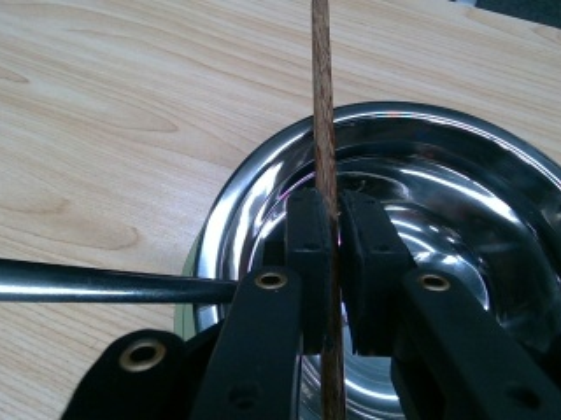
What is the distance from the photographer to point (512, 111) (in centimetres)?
21.2

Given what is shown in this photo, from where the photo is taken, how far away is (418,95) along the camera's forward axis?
0.718ft

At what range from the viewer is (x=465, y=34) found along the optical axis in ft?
0.799

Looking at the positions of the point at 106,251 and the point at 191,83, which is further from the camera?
the point at 191,83

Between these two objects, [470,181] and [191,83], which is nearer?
[470,181]

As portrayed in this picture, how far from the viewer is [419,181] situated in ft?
0.504

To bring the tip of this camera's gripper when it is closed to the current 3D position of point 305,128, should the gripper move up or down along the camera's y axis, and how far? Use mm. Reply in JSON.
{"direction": "up", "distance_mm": 37}

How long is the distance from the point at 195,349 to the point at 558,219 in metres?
0.130

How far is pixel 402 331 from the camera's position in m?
0.073

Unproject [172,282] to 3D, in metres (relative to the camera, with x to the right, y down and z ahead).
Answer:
(-0.029, 0.020, 0.105)

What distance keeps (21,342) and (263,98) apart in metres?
0.163

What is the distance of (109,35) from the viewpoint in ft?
0.810

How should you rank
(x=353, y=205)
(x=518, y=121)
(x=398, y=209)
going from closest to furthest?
1. (x=353, y=205)
2. (x=398, y=209)
3. (x=518, y=121)

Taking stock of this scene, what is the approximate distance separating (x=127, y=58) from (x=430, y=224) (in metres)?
0.202

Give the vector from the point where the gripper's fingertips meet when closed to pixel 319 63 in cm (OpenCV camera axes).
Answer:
(-0.1, -5.4, 1.1)

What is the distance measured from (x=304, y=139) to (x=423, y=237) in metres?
0.067

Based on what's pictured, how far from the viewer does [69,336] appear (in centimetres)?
15.9

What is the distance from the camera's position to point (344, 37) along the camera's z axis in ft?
0.797

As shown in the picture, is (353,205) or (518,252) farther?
(518,252)

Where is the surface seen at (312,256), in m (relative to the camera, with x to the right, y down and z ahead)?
(0.007, 0.009, 0.075)

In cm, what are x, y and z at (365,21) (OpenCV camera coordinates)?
(5.7, -12.6, 25.0)

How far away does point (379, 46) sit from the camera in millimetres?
239

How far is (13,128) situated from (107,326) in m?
0.129

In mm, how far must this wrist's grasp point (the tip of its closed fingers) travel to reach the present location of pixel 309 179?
42

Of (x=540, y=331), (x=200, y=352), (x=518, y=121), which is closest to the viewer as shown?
(x=200, y=352)

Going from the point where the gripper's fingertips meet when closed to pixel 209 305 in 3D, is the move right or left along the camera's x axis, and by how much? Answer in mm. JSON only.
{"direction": "left", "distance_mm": 32}

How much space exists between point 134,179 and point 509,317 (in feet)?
0.584
